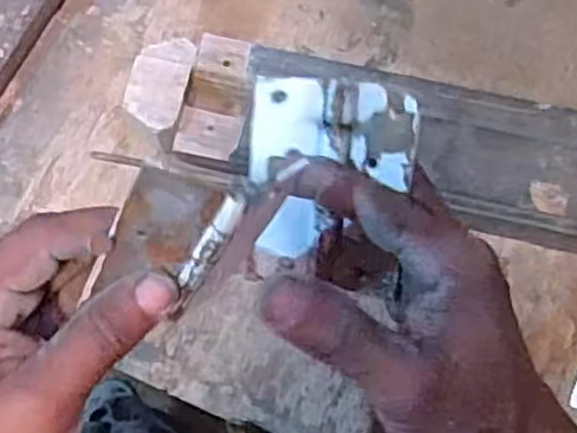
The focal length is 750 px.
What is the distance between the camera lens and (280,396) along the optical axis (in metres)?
0.609

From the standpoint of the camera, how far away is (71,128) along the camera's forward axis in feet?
2.193

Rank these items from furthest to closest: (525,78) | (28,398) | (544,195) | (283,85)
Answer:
(525,78)
(544,195)
(283,85)
(28,398)

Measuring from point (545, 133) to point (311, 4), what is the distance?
9.72 inches

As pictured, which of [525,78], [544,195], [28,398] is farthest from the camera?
[525,78]

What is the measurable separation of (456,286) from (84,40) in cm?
51.4

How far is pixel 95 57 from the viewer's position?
0.686m

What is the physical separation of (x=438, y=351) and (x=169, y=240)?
0.348 feet

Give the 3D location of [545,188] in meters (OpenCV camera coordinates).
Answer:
(0.206, -0.022, 0.599)

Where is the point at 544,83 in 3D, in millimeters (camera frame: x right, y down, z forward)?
(236, -123, 686)

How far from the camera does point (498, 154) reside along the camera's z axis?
23.63 inches

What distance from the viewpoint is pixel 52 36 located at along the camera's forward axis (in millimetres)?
692

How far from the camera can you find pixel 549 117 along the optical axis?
62.0 centimetres

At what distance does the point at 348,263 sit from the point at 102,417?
51.7 centimetres

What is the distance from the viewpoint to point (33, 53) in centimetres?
68.3

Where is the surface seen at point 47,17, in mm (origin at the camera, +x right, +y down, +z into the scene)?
(-219, -182, 677)

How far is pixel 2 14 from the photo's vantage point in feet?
2.148

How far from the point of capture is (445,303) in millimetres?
285

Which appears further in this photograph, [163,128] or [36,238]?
[163,128]

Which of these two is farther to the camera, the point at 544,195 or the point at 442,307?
the point at 544,195

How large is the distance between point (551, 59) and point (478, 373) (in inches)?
19.39

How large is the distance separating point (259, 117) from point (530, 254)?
391mm

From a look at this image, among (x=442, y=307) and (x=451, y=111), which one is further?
(x=451, y=111)
